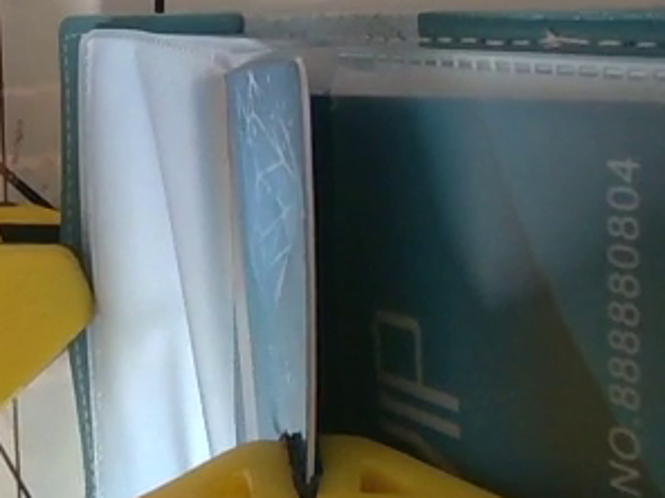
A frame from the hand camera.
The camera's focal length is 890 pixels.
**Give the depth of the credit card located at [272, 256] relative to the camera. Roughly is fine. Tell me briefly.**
Its depth is about 0.09 meters.

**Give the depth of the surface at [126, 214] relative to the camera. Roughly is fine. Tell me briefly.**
Its depth is about 0.15 meters.

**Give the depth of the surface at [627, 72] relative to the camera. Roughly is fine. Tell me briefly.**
Its depth is about 0.07 meters.

